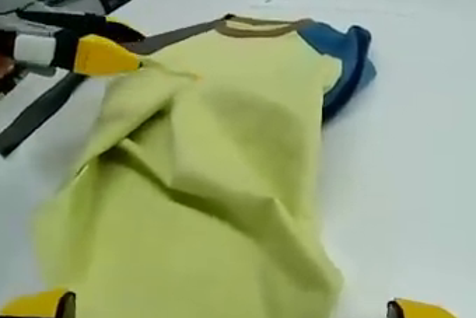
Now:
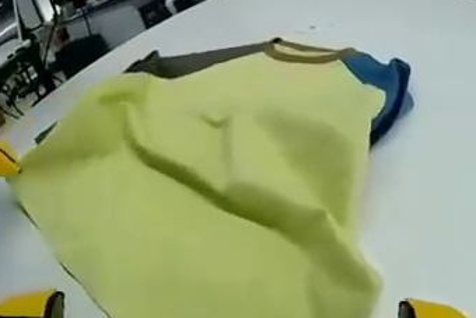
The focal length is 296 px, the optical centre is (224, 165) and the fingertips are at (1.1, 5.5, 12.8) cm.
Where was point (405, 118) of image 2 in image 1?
[366, 89]
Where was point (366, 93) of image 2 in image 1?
[321, 63]
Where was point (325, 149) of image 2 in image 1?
[274, 128]
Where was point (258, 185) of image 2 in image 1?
[205, 173]
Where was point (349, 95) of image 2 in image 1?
[303, 68]
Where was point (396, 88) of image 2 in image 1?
[355, 57]
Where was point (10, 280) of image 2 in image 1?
out of view
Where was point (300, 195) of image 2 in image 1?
[248, 182]
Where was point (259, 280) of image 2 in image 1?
[209, 279]
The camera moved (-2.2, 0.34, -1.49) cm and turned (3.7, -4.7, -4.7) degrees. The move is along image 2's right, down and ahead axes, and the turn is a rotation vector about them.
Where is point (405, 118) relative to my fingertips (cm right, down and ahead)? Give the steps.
Same point in image 1: (366, 89)
Lens distortion: too large to triangulate
Depth by eye ~ 24.0 cm
Right of the camera ~ 17.2 cm
Down from the camera ~ -4.5 cm
From the fingertips = (right, down, depth) - fingertips = (17.2, -4.5, 24.0) - (1.1, 5.5, 12.8) = (16.1, -10.0, 11.2) cm
Is that point where the fingertips would close? no
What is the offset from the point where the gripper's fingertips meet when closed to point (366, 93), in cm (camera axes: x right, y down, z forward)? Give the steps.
Same point in image 1: (321, 63)
Lens distortion: too large to triangulate
Depth by eye ~ 24.9 cm
Right of the camera ~ 13.3 cm
Down from the camera ~ -6.8 cm
From the fingertips = (right, down, depth) - fingertips = (13.3, -6.8, 24.9) - (1.1, 5.5, 12.8) = (12.2, -12.3, 12.1) cm
Is that point where the fingertips would close? no
